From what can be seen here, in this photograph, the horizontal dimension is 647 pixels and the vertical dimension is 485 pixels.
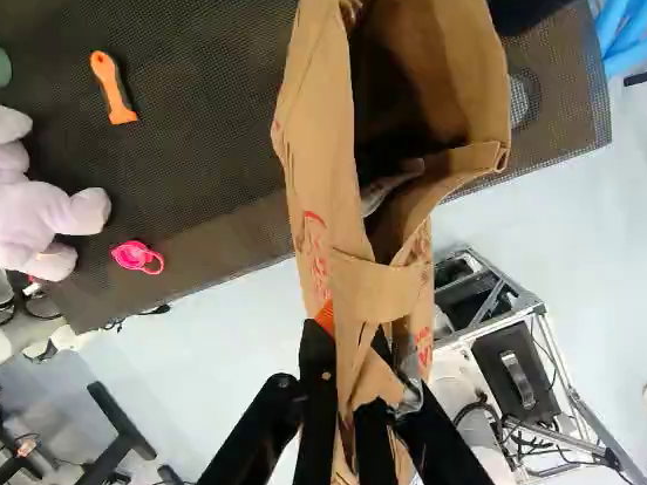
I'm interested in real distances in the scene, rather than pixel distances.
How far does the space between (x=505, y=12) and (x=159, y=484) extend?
2636 mm

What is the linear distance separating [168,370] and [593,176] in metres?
2.099

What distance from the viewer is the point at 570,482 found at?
1318 millimetres

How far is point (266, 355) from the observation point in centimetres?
137.2

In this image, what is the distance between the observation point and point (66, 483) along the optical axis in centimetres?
190.1

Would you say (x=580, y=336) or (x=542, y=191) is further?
(x=580, y=336)

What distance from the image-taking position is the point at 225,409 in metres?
1.507

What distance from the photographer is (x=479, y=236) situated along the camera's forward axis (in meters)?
1.074

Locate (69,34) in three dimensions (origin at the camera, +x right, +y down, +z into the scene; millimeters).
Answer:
(-402, -330, 479)

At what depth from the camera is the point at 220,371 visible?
1441mm

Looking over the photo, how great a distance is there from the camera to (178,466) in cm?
168.9

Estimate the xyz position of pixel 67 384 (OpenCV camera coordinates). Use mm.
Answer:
(-1476, 825, 1630)

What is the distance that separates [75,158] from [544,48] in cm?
77.9

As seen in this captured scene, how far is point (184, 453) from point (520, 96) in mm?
2253

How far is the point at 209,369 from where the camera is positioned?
1448 mm

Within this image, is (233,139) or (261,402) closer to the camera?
(261,402)

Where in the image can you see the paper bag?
(326, 192)

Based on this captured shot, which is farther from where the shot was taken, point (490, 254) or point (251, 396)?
point (251, 396)
